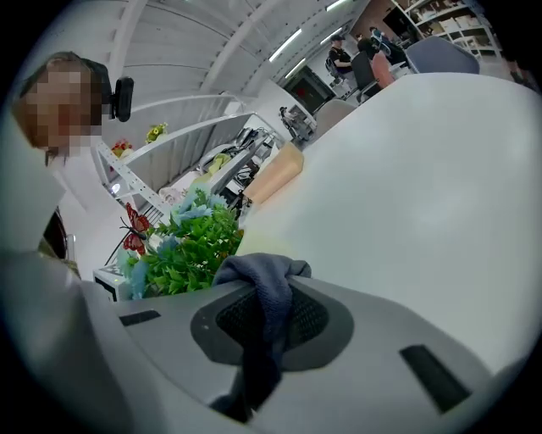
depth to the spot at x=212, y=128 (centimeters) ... 106.7
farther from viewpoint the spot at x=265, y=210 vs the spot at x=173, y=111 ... spot at x=173, y=111
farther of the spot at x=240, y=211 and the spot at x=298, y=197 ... spot at x=240, y=211
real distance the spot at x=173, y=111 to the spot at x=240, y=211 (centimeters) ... 122.6
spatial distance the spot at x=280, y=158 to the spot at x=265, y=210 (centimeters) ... 16.8
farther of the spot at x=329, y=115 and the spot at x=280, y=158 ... spot at x=329, y=115
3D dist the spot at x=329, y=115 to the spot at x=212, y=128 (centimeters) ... 109.5
